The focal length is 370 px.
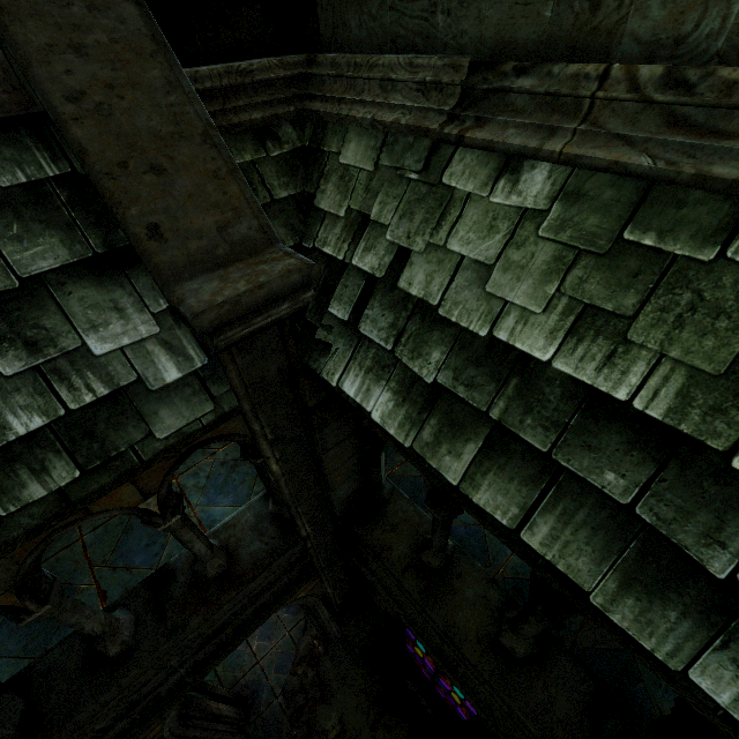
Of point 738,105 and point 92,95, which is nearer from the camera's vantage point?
point 738,105

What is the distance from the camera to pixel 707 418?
55.1 inches

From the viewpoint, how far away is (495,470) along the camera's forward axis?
1.86 metres

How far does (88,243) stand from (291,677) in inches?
376

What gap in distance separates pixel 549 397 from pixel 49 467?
2.70 meters

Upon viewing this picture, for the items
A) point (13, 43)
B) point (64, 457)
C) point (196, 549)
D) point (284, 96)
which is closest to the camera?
point (13, 43)

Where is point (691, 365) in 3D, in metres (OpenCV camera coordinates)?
(1.25, -0.02, 1.43)

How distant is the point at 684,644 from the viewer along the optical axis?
1.38m

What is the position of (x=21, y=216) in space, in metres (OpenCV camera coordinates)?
(-1.99, -0.87, 2.11)

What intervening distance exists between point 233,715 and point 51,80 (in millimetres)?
9488

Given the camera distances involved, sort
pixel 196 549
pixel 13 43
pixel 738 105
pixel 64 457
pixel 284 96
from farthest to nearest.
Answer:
pixel 196 549 → pixel 284 96 → pixel 64 457 → pixel 13 43 → pixel 738 105

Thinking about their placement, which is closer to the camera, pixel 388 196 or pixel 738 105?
pixel 738 105

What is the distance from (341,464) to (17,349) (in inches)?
99.6

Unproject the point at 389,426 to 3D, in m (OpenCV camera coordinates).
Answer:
(0.12, 0.35, 2.26)

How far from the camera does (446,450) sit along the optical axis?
202 cm

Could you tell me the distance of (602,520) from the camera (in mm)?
1574

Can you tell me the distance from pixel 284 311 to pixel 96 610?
11.0ft

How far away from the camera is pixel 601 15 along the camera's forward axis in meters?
1.71

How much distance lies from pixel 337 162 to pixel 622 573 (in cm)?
298

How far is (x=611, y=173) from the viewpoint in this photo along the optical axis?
168cm

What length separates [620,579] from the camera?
59.7 inches

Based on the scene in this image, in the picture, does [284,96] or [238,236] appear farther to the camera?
[284,96]

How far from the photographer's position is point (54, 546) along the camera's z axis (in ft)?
17.2
